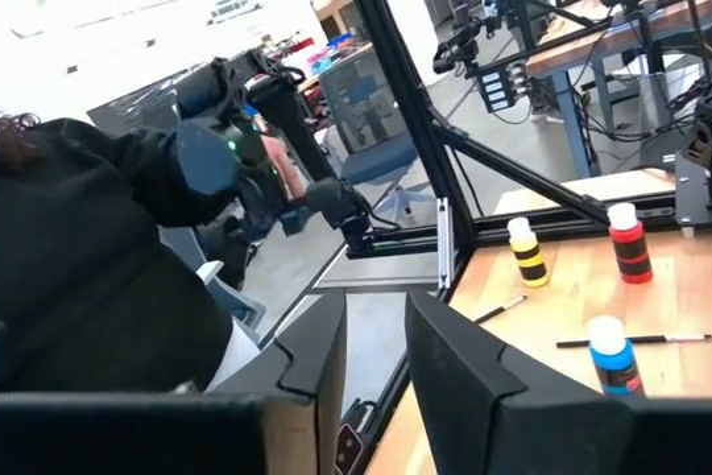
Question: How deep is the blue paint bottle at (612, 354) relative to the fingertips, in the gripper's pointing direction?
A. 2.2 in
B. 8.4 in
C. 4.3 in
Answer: B. 8.4 in

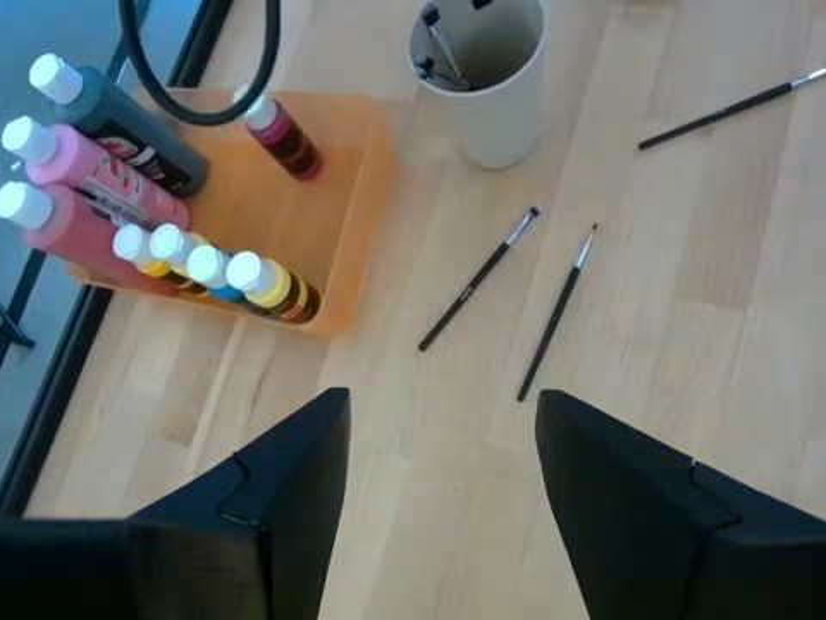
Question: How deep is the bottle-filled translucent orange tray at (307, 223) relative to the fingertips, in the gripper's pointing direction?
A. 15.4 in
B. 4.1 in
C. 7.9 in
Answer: A. 15.4 in

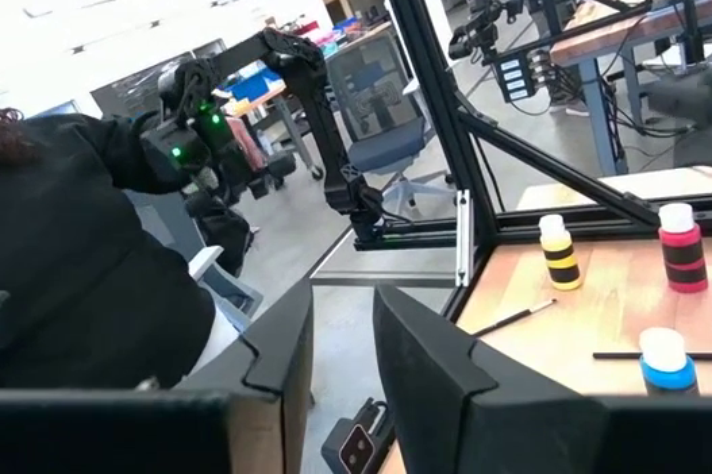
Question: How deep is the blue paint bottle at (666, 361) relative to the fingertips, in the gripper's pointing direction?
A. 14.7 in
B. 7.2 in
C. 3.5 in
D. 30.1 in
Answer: B. 7.2 in

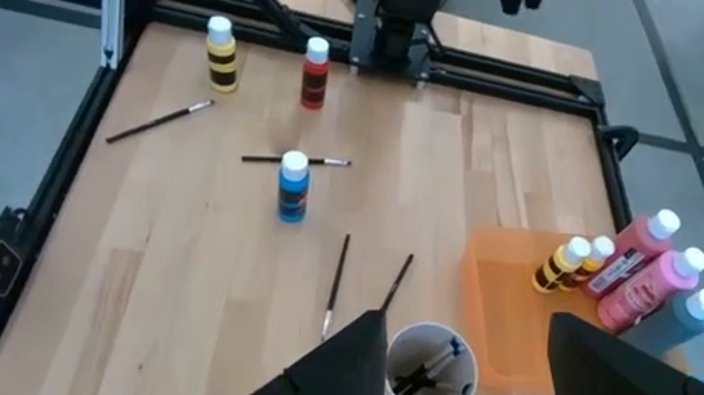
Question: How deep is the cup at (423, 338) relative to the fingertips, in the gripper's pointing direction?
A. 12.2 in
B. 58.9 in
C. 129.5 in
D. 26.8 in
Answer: A. 12.2 in

